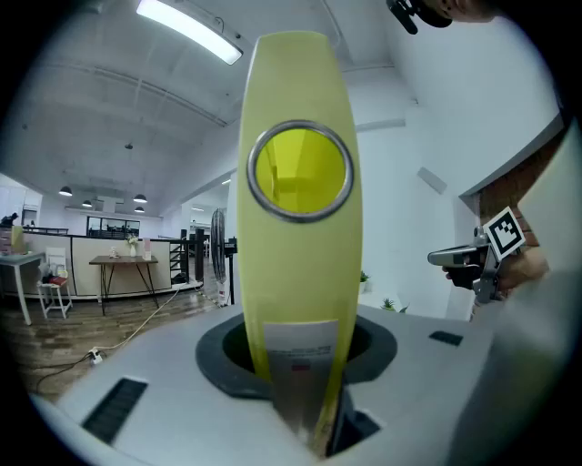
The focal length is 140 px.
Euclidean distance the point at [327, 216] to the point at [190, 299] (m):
2.8
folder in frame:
Yep
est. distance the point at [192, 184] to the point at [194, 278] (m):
2.2
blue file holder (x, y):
Not visible
